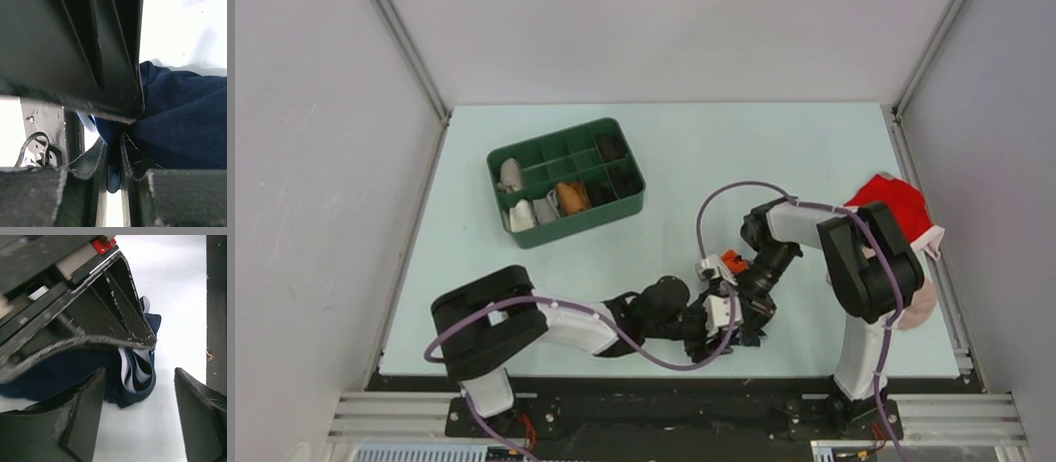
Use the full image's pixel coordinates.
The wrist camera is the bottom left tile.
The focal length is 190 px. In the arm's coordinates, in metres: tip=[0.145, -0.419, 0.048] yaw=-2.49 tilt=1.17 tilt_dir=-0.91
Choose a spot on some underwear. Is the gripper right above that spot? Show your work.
Underwear: at (136, 373)
Where the gripper would land: (139, 373)
Gap right in the picture ≈ -0.002 m
Gap up in the picture ≈ -0.001 m
Picture right, in the arm's axes = (cos(yaw), sin(yaw)) = (cos(-2.49), sin(-2.49)) = (-0.795, -0.606)
Picture up, in the arm's axes = (-sin(yaw), cos(yaw)) = (0.606, -0.795)
Move = gap right · picture right + gap up · picture up = -0.002 · (-0.795, -0.606) + (-0.001) · (0.606, -0.795) = (0.001, 0.002) m
New position = tip + move = (0.145, -0.419) + (0.001, 0.002) = (0.146, -0.417) m
Distance to move = √(0.001² + 0.002²) = 0.002 m
Lined up (within 0.02 m)? 0.002 < 0.02, so yes
